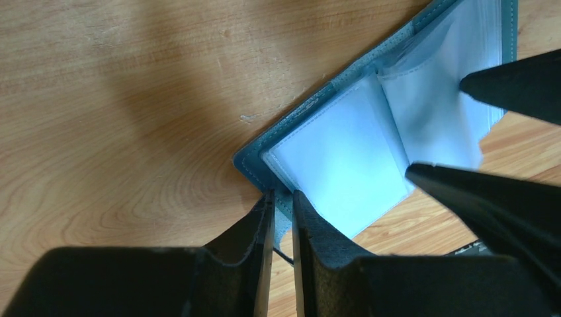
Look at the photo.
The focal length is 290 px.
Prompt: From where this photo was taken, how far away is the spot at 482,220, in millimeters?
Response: 116 millimeters

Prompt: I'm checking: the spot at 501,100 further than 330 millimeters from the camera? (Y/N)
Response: N

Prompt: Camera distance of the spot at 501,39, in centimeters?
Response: 14.7 centimeters

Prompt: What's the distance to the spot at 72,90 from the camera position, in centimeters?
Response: 9.5 centimeters

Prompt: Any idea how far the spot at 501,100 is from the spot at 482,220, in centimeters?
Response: 6.3 centimeters

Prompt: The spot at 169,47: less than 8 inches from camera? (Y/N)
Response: Y

